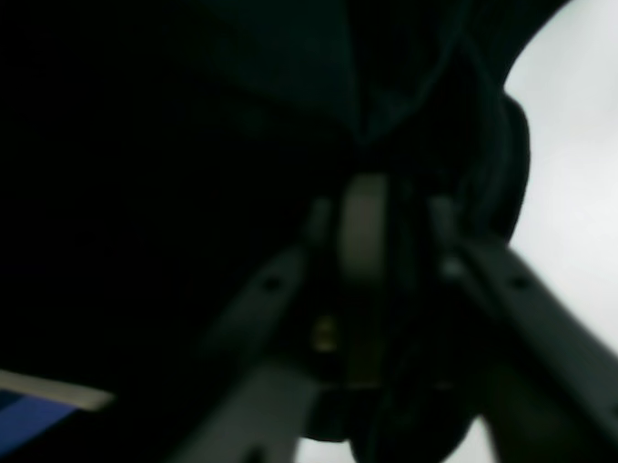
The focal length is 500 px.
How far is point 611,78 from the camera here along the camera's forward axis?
0.159 metres

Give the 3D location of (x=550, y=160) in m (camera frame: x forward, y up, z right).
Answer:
(0.168, 0.026, 0.087)

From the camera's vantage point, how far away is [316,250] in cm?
9.6

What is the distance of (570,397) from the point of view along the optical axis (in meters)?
0.055

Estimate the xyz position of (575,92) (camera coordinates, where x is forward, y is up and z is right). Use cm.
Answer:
(16.2, 4.9, 9.3)

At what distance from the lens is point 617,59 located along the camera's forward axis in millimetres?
157

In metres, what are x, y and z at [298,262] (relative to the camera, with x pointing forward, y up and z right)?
(0.092, -0.006, -0.001)

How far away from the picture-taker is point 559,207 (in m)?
0.171

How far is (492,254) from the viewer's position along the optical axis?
86 mm

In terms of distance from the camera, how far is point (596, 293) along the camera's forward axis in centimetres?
17.3

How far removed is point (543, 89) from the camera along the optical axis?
0.538ft

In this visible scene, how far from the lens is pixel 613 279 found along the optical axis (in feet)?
0.562
